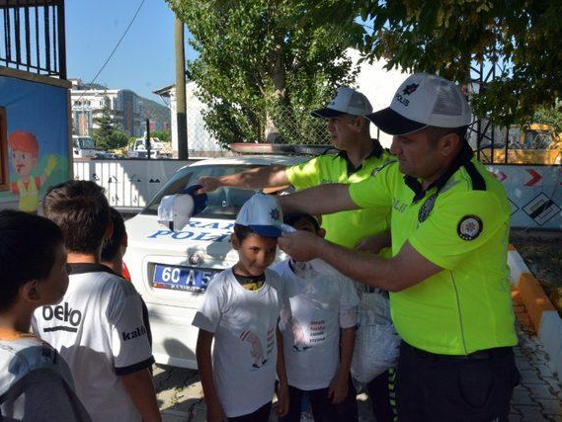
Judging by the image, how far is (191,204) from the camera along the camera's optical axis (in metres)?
2.69

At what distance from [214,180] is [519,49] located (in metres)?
3.35

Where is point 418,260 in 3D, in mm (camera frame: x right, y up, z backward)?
(457, -164, -1703)

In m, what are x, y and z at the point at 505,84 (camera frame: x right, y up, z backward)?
(2.53, 1.43, -5.76)

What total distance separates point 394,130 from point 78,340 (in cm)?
131

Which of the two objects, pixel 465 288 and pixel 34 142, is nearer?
pixel 465 288

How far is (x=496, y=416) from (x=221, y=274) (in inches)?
50.0

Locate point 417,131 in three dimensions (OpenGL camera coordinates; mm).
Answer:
(476, 276, -1789)

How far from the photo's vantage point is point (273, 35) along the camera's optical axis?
1061 centimetres

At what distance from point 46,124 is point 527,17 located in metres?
4.70

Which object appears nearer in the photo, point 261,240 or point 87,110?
point 261,240

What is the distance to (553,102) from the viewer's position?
5834 mm

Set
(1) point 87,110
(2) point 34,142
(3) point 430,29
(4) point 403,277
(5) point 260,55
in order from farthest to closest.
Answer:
(1) point 87,110, (5) point 260,55, (2) point 34,142, (3) point 430,29, (4) point 403,277

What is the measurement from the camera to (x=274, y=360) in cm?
243

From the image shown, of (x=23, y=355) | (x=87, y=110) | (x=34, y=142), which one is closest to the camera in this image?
(x=23, y=355)

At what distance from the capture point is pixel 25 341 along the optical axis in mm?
1284

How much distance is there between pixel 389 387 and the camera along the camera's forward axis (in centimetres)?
249

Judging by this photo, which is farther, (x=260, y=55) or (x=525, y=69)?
(x=260, y=55)

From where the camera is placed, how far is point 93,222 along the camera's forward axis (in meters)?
1.85

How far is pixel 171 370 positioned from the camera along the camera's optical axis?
405 cm

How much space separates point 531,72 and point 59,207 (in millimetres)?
5294

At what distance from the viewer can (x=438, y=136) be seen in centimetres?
180

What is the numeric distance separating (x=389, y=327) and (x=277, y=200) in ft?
2.60
